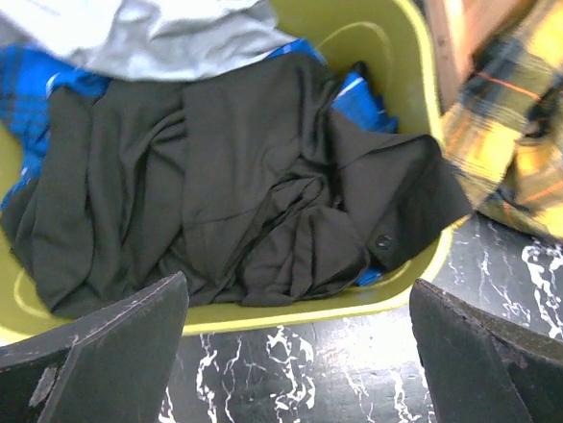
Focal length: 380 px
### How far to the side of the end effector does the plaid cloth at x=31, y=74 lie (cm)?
22.4 cm left.

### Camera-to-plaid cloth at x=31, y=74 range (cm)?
31.0 cm.

